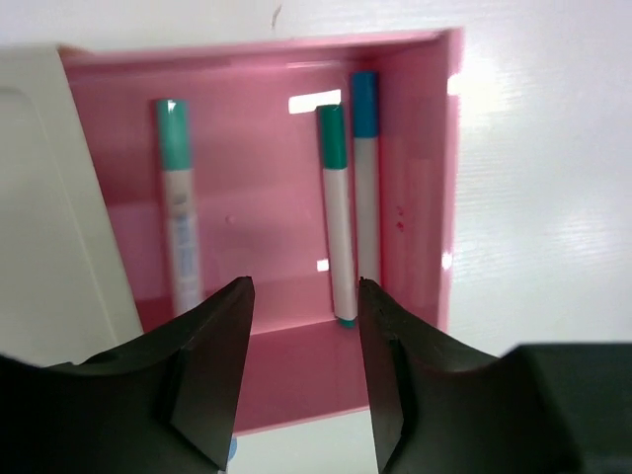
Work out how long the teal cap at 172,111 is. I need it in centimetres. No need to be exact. 3 cm or so.
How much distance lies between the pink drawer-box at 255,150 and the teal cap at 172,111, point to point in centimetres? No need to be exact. Best guess: 4 cm.
